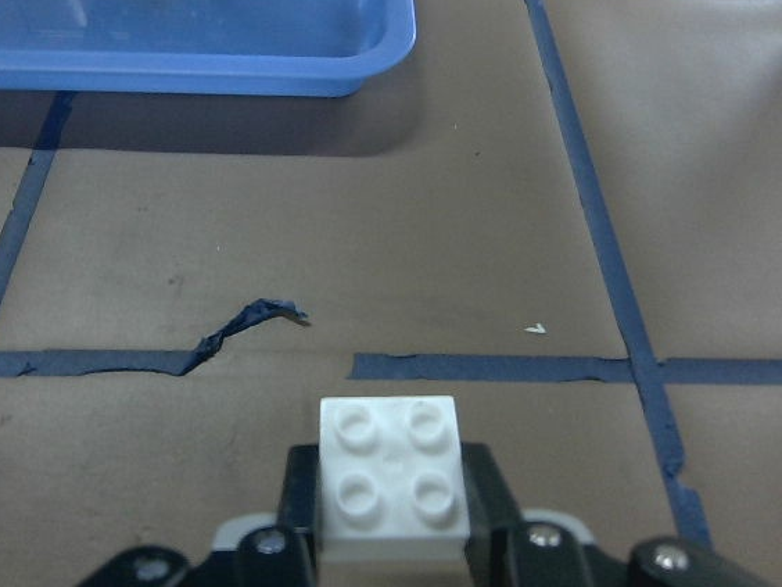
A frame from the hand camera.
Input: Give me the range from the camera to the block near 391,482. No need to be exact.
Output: ~14 cm.
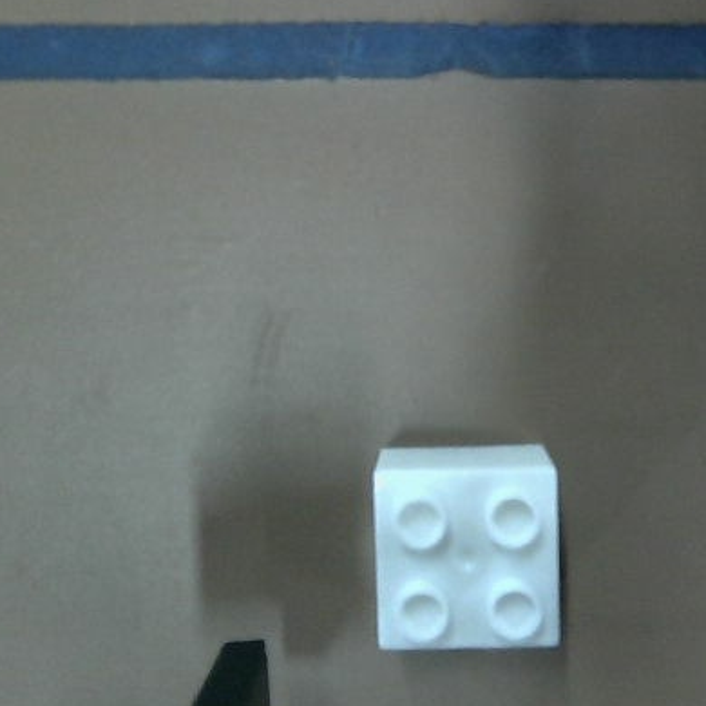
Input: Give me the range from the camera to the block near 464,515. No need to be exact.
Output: ~15 cm.
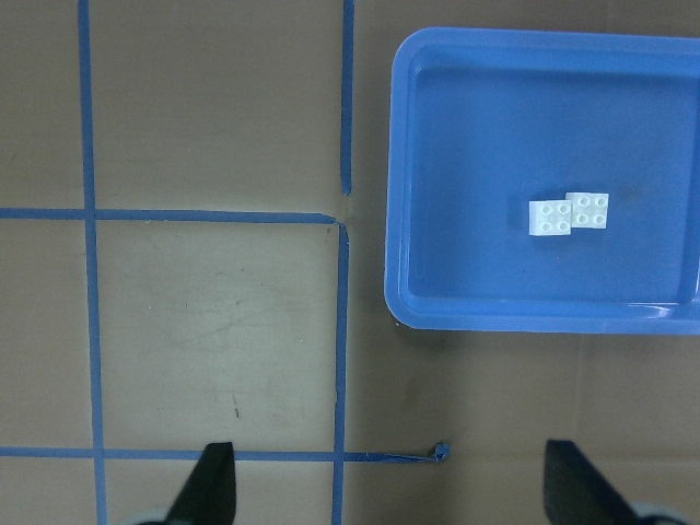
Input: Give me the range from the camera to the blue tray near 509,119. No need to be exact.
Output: ~47 cm.
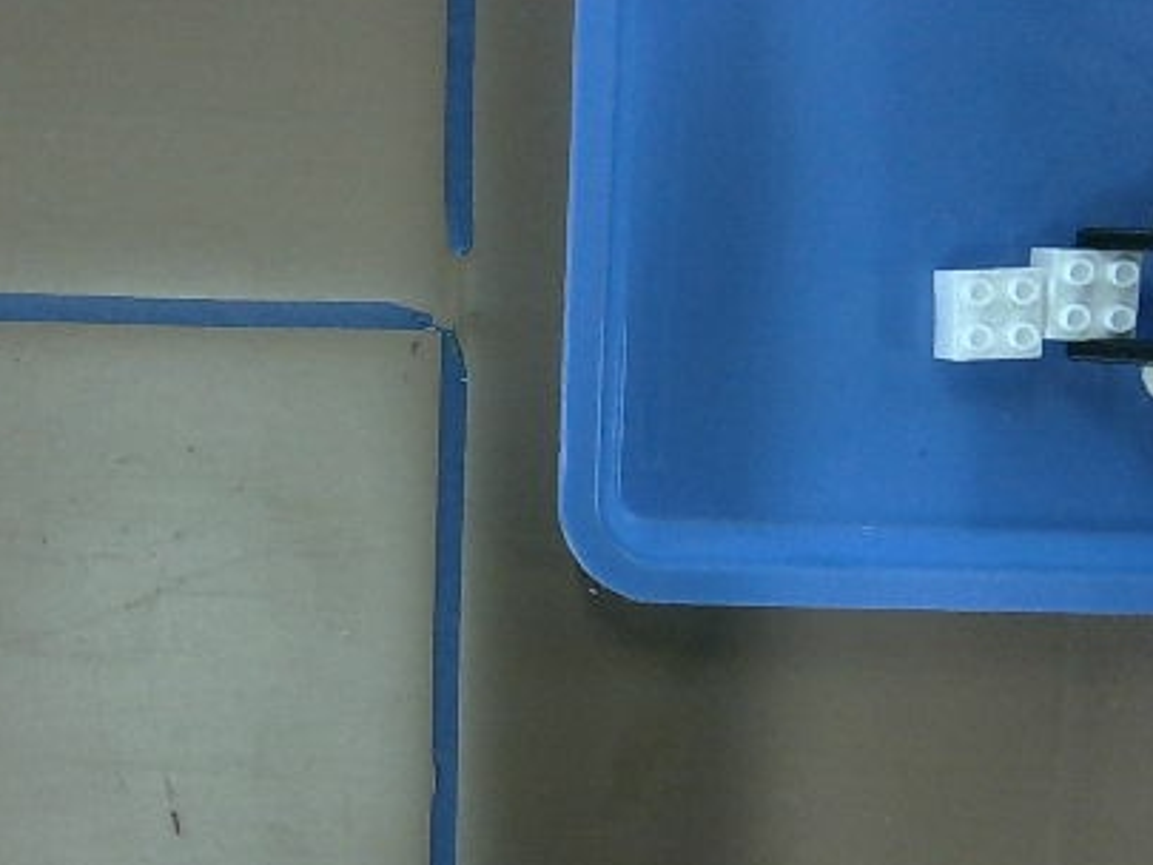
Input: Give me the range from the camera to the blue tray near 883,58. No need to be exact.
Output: ~47 cm.
